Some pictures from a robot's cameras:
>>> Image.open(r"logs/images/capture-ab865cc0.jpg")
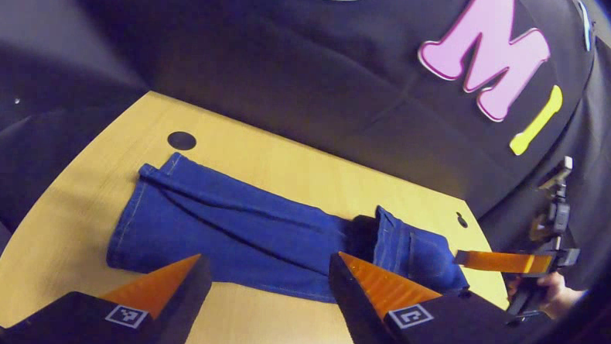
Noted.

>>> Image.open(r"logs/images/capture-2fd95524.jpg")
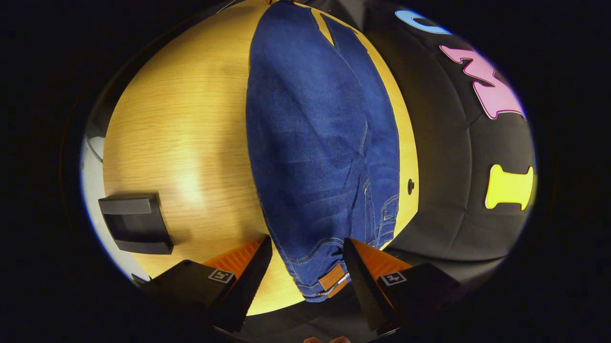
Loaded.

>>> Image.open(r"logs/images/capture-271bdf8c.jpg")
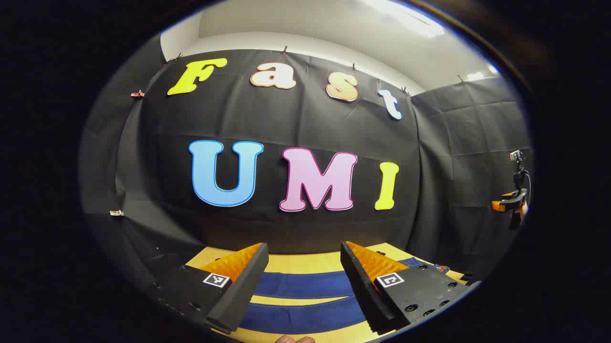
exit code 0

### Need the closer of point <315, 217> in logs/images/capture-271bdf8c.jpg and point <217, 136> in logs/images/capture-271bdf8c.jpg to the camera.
point <217, 136> in logs/images/capture-271bdf8c.jpg

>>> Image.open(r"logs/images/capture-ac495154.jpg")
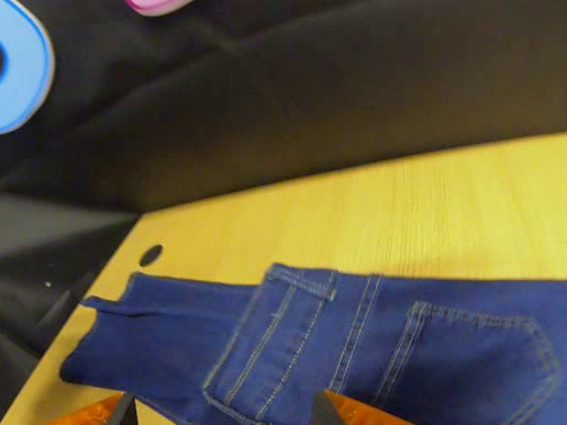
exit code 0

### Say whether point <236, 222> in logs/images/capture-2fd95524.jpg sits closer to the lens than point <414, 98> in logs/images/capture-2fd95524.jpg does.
Yes.

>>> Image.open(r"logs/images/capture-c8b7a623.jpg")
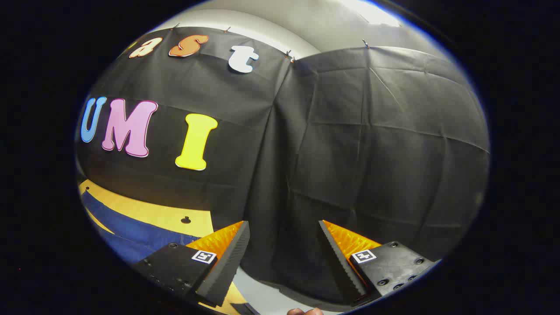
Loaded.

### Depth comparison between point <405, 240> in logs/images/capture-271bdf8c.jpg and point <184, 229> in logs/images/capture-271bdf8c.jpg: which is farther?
point <405, 240> in logs/images/capture-271bdf8c.jpg

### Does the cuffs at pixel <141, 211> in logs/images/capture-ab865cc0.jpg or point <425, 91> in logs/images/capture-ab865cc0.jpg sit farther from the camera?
point <425, 91> in logs/images/capture-ab865cc0.jpg

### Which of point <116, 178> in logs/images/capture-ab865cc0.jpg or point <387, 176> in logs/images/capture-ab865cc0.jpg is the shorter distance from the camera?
point <116, 178> in logs/images/capture-ab865cc0.jpg

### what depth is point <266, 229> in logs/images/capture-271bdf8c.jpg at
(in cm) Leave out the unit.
55.9

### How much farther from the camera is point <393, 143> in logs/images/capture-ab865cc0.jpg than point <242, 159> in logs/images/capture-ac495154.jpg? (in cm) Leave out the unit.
9.6

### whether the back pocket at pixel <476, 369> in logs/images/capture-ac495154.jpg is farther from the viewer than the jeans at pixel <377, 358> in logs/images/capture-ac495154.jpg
No.

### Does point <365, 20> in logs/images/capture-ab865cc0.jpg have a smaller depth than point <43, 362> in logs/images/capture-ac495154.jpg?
Yes.

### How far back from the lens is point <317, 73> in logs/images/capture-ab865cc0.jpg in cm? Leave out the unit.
39.3

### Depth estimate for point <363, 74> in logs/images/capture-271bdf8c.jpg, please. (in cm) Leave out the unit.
61.0

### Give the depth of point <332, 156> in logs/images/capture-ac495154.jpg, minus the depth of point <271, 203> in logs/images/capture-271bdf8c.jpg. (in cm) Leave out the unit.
-13.4

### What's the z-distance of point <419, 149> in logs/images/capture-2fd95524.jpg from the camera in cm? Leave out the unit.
45.5

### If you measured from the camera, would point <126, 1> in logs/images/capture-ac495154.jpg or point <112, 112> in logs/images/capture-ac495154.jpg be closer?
point <126, 1> in logs/images/capture-ac495154.jpg

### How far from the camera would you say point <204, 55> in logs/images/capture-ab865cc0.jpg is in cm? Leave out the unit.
34.9

